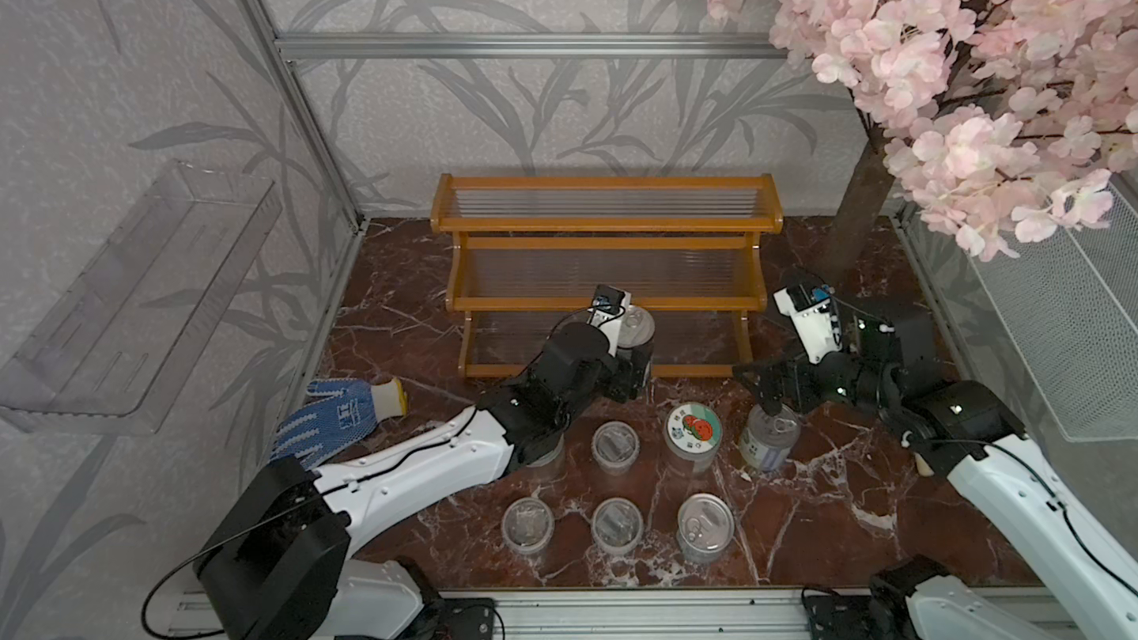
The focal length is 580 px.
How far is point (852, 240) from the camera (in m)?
0.92
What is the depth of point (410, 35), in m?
0.96
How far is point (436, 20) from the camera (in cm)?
94.8
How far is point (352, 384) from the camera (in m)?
0.98
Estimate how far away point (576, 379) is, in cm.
62.3
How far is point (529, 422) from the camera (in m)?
0.61
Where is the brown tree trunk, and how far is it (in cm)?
(848, 238), 91.5 cm
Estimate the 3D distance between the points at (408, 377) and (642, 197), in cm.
57.1
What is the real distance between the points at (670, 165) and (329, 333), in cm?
72.6
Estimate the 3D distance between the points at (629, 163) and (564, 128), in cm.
15.4
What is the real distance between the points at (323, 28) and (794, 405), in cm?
91.7
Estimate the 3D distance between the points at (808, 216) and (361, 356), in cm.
91.8
